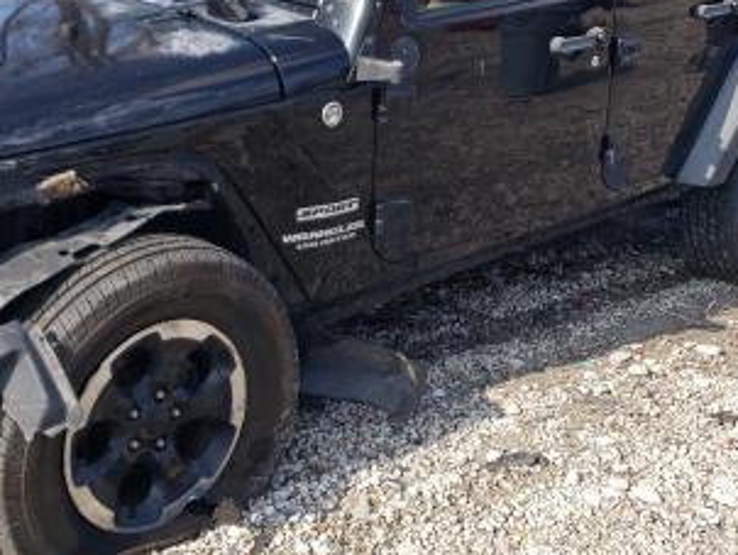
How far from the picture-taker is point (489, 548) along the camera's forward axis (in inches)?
132

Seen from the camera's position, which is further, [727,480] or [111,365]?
[727,480]

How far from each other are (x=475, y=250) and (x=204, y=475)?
1226mm

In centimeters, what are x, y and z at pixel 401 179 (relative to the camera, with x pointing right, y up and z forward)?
(10, 29, 365)

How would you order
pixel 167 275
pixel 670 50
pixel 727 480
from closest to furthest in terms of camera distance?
pixel 167 275
pixel 727 480
pixel 670 50

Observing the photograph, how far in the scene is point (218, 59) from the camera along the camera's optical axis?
321 centimetres

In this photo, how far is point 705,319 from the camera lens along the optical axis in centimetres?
485

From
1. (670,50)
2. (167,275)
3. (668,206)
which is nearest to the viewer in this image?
(167,275)

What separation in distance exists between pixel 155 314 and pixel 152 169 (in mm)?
378

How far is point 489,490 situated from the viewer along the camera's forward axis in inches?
142

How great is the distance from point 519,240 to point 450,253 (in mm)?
340

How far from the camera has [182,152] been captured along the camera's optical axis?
3133 millimetres

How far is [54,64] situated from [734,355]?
105 inches

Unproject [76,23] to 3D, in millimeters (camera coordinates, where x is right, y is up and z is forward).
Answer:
(-819, 711, 3400)

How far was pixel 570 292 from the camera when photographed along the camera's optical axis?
502 centimetres

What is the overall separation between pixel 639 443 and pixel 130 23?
198 centimetres

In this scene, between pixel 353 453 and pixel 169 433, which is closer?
pixel 169 433

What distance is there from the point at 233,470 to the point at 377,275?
2.49 ft

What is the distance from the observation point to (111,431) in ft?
10.1

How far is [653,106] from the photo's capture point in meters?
4.43

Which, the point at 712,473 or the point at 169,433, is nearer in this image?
the point at 169,433

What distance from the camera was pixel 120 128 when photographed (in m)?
3.01

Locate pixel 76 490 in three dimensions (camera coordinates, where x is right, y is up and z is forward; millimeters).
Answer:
(-705, -511, 3016)
